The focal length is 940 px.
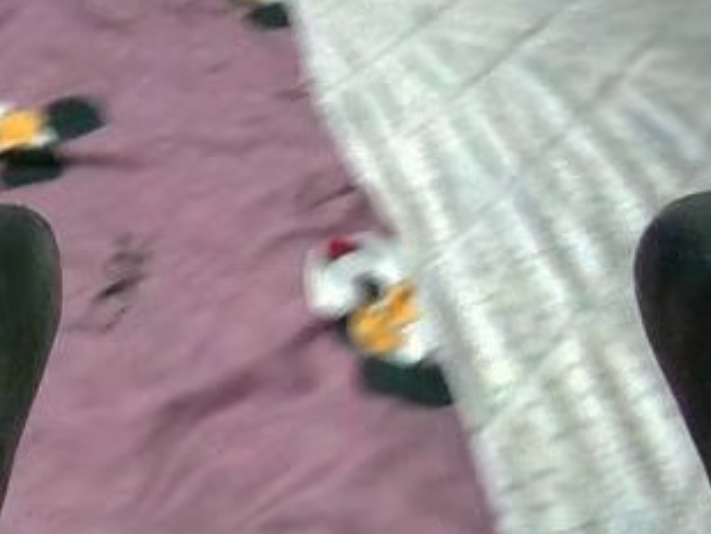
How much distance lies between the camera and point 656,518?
1.436 feet

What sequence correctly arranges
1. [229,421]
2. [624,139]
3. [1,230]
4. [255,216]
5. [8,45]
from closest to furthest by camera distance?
[1,230] < [229,421] < [255,216] < [624,139] < [8,45]

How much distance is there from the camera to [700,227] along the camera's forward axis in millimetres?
93

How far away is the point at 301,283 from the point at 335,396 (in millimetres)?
81

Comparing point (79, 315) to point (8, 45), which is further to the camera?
point (8, 45)

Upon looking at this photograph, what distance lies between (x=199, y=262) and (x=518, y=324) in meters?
0.185

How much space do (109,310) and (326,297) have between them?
0.398 ft

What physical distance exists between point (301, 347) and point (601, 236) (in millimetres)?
217

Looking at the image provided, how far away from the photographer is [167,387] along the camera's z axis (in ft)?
1.531

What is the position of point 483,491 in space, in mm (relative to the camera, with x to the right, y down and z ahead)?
(58, 102, 446)

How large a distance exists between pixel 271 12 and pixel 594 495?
535mm

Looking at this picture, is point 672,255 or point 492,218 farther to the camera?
point 492,218

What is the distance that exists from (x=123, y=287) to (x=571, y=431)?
25.5 cm

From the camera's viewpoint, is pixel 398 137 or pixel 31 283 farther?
pixel 398 137

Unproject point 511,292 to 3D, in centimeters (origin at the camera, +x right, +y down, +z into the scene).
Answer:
(8.9, 1.4, 55.5)

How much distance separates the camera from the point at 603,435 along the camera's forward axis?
1.551 ft

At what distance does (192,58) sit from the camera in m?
0.759

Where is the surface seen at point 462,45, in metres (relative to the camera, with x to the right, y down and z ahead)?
(0.090, -0.189, 0.795)

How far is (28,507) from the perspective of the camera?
417 millimetres

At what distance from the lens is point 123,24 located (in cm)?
80.4

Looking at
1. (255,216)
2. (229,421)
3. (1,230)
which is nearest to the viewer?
(1,230)

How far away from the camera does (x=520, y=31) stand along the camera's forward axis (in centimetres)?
81.3

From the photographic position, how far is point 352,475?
424mm
